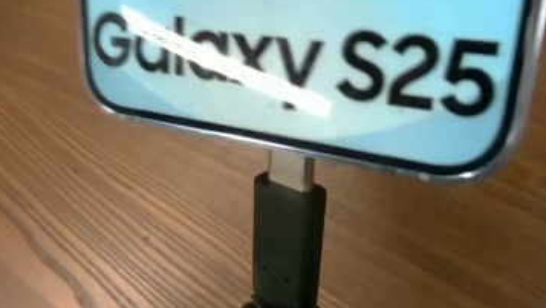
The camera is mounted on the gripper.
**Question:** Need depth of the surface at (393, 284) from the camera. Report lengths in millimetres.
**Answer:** 338 millimeters

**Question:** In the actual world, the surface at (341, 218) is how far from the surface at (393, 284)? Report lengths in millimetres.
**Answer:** 57 millimeters

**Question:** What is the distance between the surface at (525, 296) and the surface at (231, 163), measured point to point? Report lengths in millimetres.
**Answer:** 227 millimeters

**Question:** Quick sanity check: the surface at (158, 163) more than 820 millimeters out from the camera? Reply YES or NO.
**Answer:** NO

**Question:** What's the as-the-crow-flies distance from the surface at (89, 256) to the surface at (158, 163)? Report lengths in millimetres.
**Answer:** 106 millimeters

